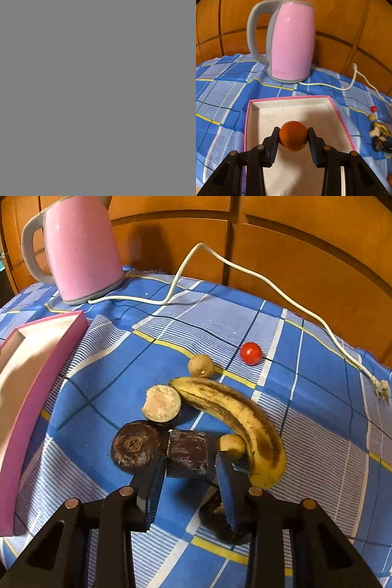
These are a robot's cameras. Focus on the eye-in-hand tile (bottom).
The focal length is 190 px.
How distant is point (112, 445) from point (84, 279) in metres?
0.311

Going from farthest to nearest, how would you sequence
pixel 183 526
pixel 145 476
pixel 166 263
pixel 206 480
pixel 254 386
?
1. pixel 166 263
2. pixel 254 386
3. pixel 206 480
4. pixel 183 526
5. pixel 145 476

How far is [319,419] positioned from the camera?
17.1 centimetres

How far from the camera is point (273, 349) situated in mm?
222

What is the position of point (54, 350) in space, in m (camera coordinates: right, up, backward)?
(-0.160, 0.051, -0.163)

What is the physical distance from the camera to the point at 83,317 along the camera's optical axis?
211 mm

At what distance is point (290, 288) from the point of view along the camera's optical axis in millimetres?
283

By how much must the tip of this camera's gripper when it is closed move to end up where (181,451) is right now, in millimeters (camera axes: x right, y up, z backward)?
(-7, 7, 8)

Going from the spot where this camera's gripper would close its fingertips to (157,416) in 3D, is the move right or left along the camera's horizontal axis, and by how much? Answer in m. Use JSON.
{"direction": "left", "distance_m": 0.027}

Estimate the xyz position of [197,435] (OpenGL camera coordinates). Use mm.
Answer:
(1, -30, -127)

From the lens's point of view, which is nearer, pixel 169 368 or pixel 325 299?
pixel 169 368

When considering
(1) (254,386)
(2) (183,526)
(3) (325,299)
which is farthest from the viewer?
(3) (325,299)

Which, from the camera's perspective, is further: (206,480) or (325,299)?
(325,299)

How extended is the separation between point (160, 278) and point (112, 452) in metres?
0.350

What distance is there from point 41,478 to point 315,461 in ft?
0.802

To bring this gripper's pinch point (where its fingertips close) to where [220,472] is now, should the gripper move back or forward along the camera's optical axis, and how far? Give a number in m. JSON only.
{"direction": "back", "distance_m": 0.029}

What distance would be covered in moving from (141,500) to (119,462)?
0.206ft

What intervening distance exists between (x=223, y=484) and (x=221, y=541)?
0.222 ft

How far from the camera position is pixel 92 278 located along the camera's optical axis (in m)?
0.254

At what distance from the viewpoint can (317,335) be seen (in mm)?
254

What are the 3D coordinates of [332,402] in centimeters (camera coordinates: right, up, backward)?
(16.8, -1.0, -18.4)

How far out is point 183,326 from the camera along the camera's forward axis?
0.771ft

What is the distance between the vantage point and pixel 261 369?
20.3 centimetres

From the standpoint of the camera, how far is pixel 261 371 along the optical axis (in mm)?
201

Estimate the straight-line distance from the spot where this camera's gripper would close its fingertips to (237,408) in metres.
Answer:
0.053

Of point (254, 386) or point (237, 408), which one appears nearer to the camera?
point (237, 408)

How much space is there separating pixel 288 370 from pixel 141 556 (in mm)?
240
